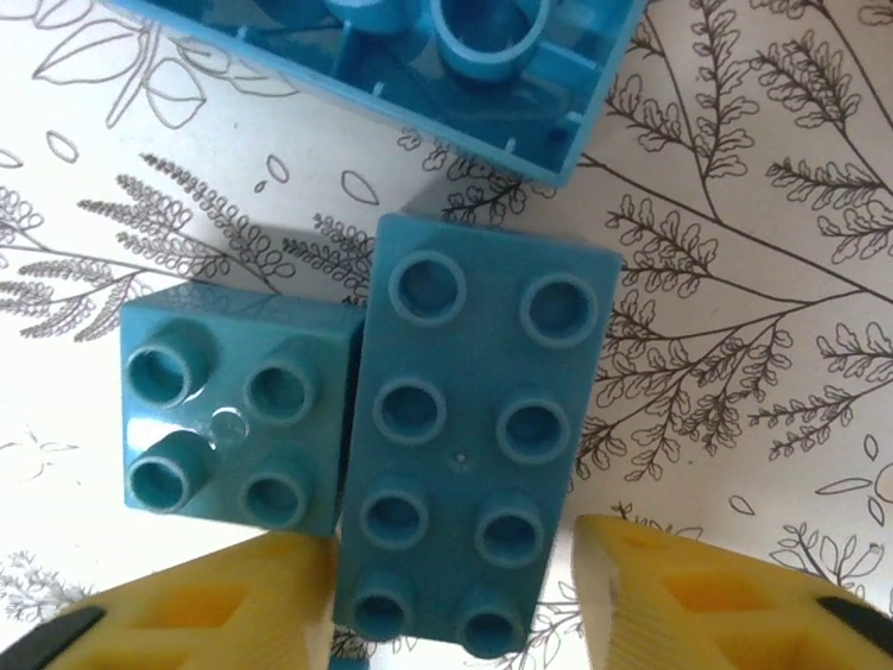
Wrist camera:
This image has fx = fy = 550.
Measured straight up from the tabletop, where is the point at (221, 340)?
1.9 cm.
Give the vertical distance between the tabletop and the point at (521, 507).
2.2 cm.
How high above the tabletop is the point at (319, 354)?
1.9 cm.
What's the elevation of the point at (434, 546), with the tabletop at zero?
2.0 cm.
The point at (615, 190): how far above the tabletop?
0.0 cm.
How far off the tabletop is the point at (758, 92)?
0.0 cm.
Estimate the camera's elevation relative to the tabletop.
8.9 cm.
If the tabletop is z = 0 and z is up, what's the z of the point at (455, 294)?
2.0 cm.
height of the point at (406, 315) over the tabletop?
2.2 cm.
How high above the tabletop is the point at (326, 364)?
1.9 cm.
